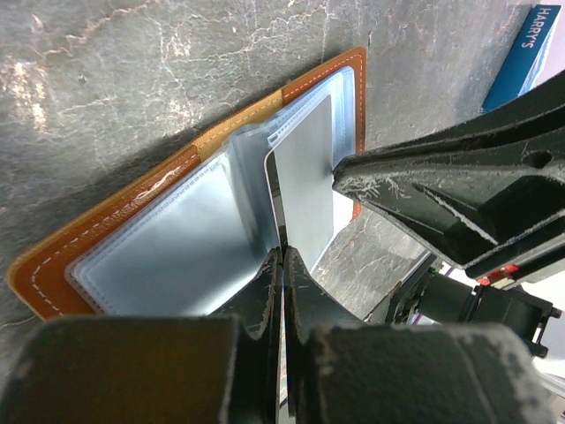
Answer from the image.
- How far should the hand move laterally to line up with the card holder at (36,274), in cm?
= left by 5.8
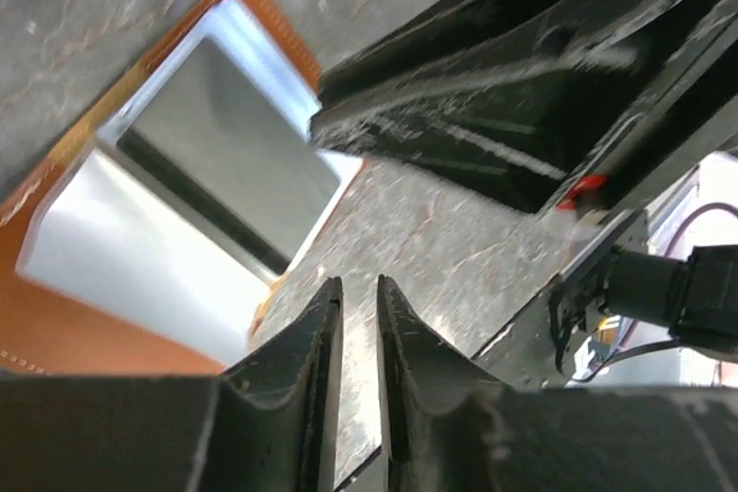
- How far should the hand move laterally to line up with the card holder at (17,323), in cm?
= left by 10.9
